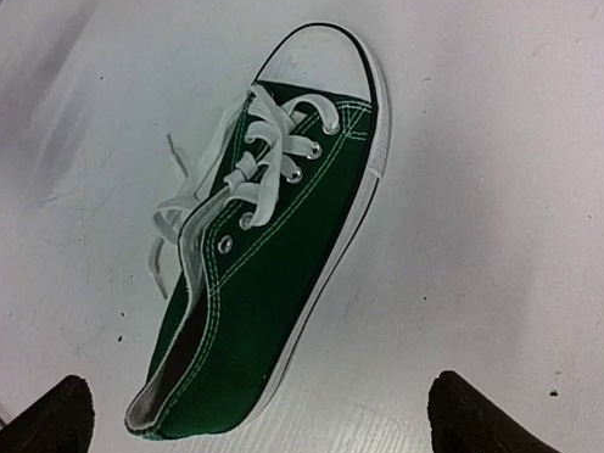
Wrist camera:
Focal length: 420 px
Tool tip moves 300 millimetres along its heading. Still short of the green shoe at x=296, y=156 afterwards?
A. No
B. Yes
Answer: A.
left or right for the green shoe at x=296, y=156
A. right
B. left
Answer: A.
